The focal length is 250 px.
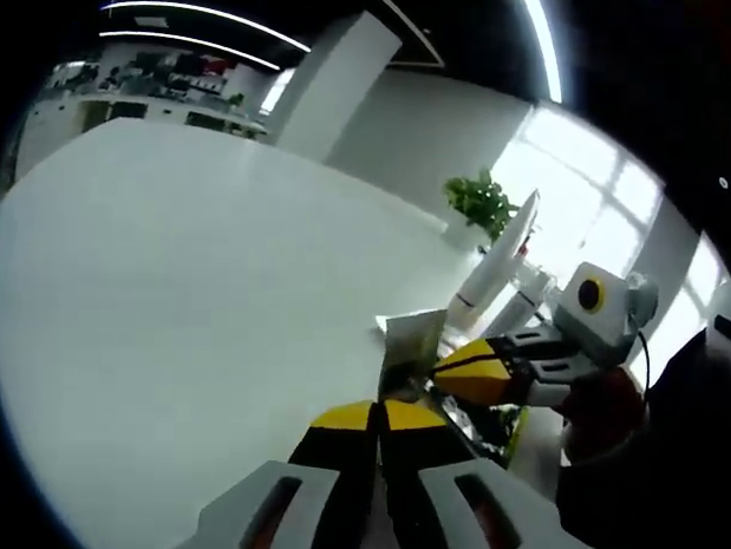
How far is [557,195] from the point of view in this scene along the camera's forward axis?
184.1 cm

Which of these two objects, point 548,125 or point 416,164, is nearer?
point 548,125

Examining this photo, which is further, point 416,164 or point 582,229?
point 416,164

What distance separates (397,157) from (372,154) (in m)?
0.43

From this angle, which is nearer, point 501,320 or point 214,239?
point 214,239

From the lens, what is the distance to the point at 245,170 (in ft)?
1.32

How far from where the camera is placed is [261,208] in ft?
0.96

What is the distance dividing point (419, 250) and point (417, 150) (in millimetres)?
2783

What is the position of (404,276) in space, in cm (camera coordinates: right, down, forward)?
(5.4, 0.3, 34.4)

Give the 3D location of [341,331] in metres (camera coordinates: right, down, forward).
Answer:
(-0.017, 0.041, 0.179)

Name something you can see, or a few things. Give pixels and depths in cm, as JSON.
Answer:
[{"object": "small silvery sachet", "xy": [412, 340], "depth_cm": 12.5}, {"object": "green plant", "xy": [482, 203], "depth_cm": 93.5}]

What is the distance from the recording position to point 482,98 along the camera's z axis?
2239 millimetres

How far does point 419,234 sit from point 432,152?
2.47 meters

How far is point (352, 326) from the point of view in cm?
19.1

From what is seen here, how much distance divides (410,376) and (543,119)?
312.0 cm

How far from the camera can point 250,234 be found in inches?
8.93

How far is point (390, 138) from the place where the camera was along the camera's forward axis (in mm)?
3052

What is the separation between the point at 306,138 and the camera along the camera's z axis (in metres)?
2.56
